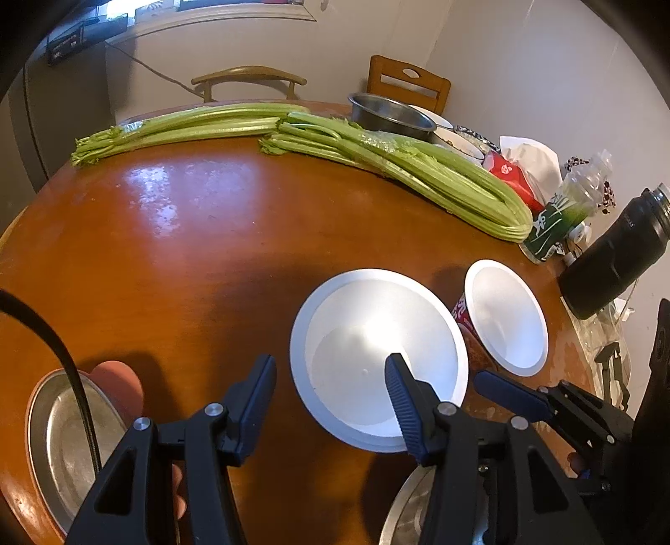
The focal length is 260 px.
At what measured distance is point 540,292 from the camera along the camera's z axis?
0.947 ft

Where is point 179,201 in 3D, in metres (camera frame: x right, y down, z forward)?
(-0.166, -0.098, 0.229)

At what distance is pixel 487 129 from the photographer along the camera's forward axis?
2.462 feet

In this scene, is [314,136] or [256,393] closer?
[256,393]

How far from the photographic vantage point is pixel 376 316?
0.17 metres

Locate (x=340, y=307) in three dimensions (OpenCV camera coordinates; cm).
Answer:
(0.5, 1.0, 16.1)

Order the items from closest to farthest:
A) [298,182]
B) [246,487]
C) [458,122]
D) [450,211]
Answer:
[246,487] < [298,182] < [450,211] < [458,122]

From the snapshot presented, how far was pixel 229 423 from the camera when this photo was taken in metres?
0.07

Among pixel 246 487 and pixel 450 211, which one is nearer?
pixel 246 487

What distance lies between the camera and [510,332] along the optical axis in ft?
0.69

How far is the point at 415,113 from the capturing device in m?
0.40

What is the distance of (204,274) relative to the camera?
19.3cm

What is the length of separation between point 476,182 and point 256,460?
15.39 inches

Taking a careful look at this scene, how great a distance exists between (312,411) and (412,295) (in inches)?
3.79

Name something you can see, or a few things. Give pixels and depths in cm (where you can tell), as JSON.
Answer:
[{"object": "metal plate", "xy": [59, 445]}, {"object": "black flask", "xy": [616, 260]}, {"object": "brown counter", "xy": [210, 235], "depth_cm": 21.5}]

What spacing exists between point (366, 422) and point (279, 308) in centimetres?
10.5

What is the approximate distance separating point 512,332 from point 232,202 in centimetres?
31.6

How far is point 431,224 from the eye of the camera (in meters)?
0.29
